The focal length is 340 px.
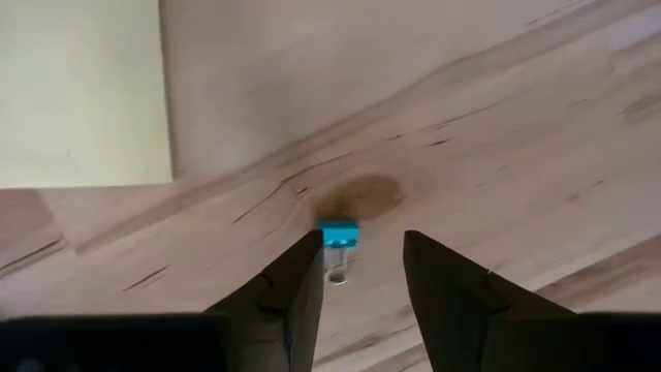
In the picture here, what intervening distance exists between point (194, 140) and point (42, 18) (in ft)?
0.190

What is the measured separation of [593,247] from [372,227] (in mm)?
94

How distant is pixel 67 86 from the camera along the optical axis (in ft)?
0.356

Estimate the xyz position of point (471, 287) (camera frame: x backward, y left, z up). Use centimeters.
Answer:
(-6.9, -2.7, -2.0)

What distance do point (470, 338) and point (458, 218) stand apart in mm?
70

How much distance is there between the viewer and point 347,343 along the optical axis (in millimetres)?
135

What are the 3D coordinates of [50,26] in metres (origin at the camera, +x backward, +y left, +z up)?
(-0.106, 0.091, 0.051)

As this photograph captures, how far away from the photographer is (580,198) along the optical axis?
0.441ft

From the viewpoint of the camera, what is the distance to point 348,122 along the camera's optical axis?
12.0 cm

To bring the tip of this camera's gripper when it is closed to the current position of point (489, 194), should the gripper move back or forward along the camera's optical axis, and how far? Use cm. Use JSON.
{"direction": "forward", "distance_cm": 2.1}

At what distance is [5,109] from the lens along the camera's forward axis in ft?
0.354

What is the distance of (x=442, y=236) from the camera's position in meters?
0.131

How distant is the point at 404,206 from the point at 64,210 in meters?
0.120

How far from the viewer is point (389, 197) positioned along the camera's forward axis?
127mm

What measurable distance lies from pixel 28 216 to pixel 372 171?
12.1 centimetres

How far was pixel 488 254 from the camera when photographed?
0.441 feet

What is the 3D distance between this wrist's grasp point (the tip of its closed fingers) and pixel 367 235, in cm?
1.9

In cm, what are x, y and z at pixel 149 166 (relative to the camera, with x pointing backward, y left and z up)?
(-11.2, 6.3, 0.7)

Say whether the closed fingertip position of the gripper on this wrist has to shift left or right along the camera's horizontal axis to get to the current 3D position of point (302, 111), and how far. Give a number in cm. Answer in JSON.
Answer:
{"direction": "left", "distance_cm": 2.3}

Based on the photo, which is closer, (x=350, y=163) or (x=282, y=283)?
(x=282, y=283)

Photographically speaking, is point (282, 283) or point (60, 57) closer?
point (282, 283)

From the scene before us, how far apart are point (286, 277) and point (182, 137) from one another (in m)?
0.071

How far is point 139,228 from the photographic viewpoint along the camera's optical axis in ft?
0.392

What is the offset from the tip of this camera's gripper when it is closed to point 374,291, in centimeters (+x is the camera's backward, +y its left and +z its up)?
(-2.3, -0.4, -2.2)
